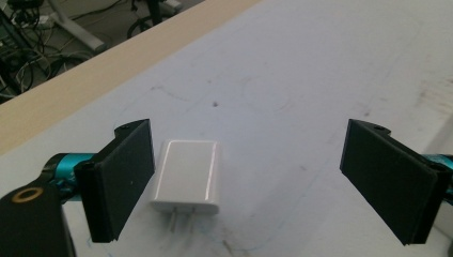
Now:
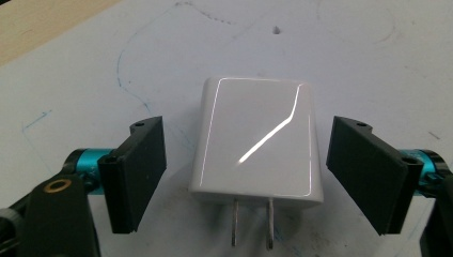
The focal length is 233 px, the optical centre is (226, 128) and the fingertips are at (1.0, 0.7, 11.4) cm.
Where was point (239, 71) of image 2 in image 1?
[189, 132]
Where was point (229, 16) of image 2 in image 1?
[185, 96]
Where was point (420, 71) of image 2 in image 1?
[301, 128]
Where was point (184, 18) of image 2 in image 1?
[156, 98]
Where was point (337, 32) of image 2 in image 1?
[253, 104]
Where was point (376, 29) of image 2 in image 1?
[277, 101]
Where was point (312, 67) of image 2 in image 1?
[235, 128]
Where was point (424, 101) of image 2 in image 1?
[300, 147]
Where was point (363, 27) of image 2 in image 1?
[270, 100]
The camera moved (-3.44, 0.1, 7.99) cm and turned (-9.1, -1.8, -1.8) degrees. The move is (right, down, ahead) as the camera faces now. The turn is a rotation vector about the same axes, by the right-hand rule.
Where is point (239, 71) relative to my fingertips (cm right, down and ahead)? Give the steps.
In image 1: (189, 132)
Lens distortion: small
Without the rotation = (189, 132) rotated by (9.1, 1.8, 1.8) degrees = (197, 94)
Disparity in x = 197 - 239 = -42 px
Pixels from centre = 197 - 226 = -29 px
Depth = (focal length * move right - pixels from centre * move ahead) / disparity = (233 * (-3.44) - (-29) * 7.99) / (-42) = (-801.52 - (-231.71)) / (-42) = -569.81 / (-42) = 13.6 cm
Right of the camera = (x - centre x) * depth / focal length = (239 - 226) * 13.6 / 233 = 0.8 cm
Down from the camera = (y - centre y) * depth / focal length = (71 - 128) * 13.6 / 233 = -3.3 cm
From the fingertips = (right, down, depth) - fingertips = (0.8, -3.3, 13.6) - (1.0, 0.7, 11.4) = (-0.2, -4.0, 2.2) cm
Between the fingers? no
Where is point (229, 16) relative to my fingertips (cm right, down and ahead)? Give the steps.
In image 1: (185, 96)
Lens distortion: small
Without the rotation = (185, 96) rotated by (9.1, 1.8, 1.8) degrees = (193, 56)
Disparity in y = 56 - 16 = 40 px
Pixels from centre = 56 - 128 = -72 px
Depth = (focal length * move down - pixels from centre * move ahead) / disparity = (233 * 0.1 - (-72) * 7.99) / 40 = (23.3 - (-575.28)) / 40 = 598.58 / 40 = 15.0 cm
Right of the camera = (x - centre x) * depth / focal length = (229 - 226) * 15.0 / 233 = 0.2 cm
Down from the camera = (y - centre y) * depth / focal length = (16 - 128) * 15.0 / 233 = -7.2 cm
From the fingertips = (right, down, depth) - fingertips = (0.2, -7.2, 15.0) - (1.0, 0.7, 11.4) = (-0.8, -7.9, 3.6) cm
Between the fingers? no
